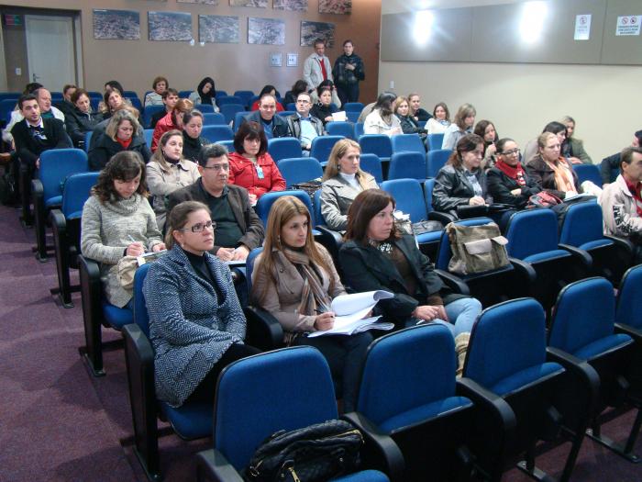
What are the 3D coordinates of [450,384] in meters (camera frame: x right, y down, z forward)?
(0.49, 0.54, 2.28)

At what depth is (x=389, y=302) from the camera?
9.83 feet

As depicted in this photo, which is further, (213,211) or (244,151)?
(244,151)

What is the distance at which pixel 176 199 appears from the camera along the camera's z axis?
3.59 meters

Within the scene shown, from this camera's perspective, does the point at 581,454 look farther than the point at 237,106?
No

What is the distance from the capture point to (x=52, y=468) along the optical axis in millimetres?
2570

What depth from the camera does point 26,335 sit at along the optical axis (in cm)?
373

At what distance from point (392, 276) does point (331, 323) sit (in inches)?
18.5

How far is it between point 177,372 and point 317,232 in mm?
1907

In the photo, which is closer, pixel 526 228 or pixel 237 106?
pixel 526 228

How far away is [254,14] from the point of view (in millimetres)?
11656

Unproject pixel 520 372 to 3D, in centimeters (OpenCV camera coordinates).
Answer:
(80, 53, 243)

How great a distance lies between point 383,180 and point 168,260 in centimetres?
399

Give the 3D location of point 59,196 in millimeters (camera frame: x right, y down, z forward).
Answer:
(-2138, -367, 4953)

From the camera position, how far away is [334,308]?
2.87 meters

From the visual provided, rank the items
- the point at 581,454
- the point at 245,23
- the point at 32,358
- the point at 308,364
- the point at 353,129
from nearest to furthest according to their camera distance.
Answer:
the point at 308,364
the point at 581,454
the point at 32,358
the point at 353,129
the point at 245,23

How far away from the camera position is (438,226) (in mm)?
4355

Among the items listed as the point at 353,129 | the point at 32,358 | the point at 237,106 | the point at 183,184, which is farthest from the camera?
the point at 237,106

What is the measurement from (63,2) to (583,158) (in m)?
8.38

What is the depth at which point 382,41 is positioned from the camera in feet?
37.4

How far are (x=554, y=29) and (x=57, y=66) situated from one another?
814cm

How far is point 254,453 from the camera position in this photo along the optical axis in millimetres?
1855

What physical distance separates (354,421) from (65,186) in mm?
2922
